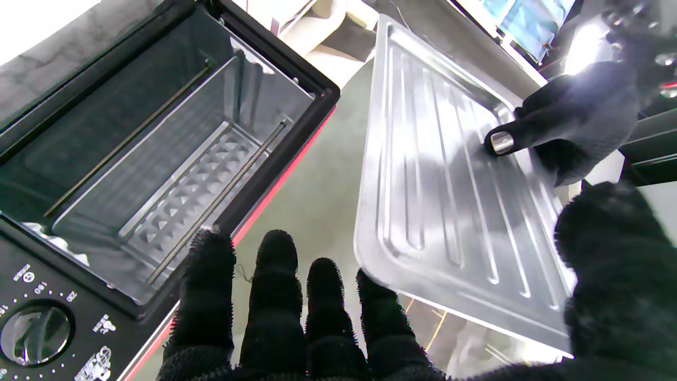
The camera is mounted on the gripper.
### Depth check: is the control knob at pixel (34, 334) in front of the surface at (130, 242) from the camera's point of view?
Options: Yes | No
Yes

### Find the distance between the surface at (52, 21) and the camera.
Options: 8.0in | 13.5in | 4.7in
8.0in

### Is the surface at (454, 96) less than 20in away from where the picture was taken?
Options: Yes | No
Yes

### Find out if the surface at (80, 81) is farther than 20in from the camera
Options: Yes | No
No

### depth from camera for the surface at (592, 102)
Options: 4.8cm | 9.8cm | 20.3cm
20.3cm

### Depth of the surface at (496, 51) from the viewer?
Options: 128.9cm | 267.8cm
128.9cm

